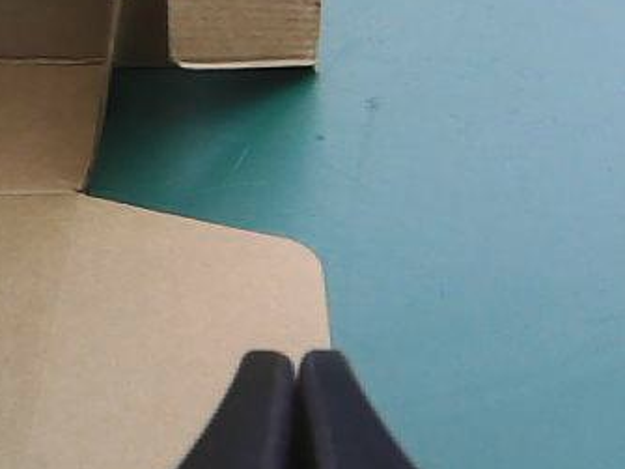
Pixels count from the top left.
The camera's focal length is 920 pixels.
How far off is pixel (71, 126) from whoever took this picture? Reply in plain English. Around 41.3cm.
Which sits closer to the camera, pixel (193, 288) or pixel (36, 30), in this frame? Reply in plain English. That would be pixel (193, 288).
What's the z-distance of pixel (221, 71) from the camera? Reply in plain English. It's 45.7cm away.
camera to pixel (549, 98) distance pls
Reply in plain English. About 45.2cm.
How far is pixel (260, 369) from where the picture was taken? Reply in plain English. Around 11.2cm.
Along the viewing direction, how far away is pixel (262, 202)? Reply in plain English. About 38.8cm from the camera.
